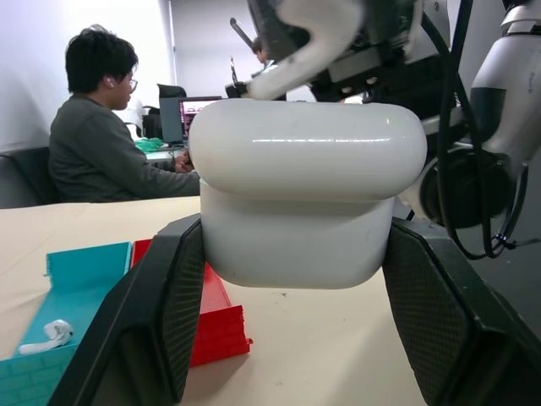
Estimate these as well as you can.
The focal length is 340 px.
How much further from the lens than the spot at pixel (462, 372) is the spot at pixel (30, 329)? 28.6 centimetres
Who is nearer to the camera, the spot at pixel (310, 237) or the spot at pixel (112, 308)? the spot at pixel (112, 308)
